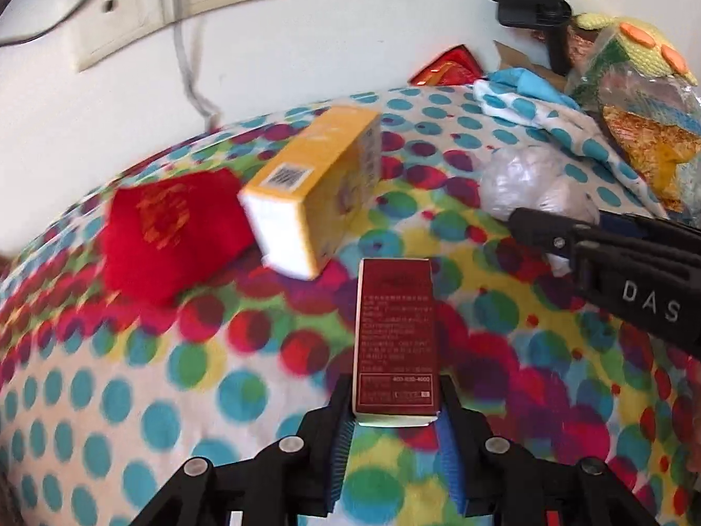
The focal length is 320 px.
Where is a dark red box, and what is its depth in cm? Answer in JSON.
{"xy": [395, 336], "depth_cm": 10.9}
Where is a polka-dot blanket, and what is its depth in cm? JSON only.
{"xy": [136, 407], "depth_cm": 11.2}
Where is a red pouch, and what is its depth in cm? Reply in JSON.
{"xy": [171, 234], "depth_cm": 12.2}
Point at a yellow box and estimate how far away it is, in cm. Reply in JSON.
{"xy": [314, 192], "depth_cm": 12.1}
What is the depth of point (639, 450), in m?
0.112
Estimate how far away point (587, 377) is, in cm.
13.4
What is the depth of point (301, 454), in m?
0.071
